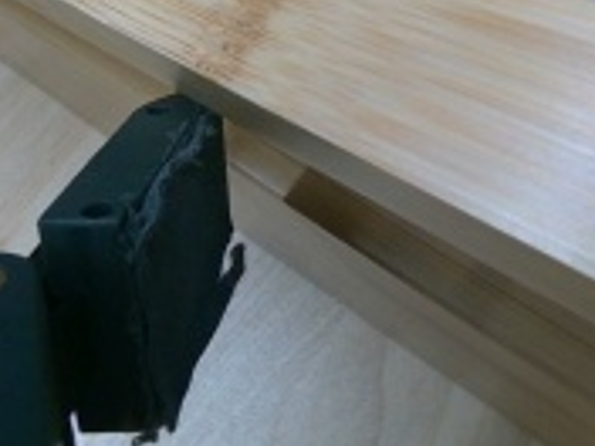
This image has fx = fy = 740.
> What's the camera's distance to the spot at pixel 109,255? No need to be exact.
I'd say 8 centimetres.
> What's farther from the viewpoint: the spot at pixel 373,244 or the spot at pixel 99,363?
The spot at pixel 373,244, by depth.
> How far off is the spot at pixel 187,38 from whoever took this picture? No need to be exact.
The depth is 9 centimetres.
> Give the depth of the spot at pixel 498,76 relative to the camera. No need to be exact.
It's about 8 centimetres away.
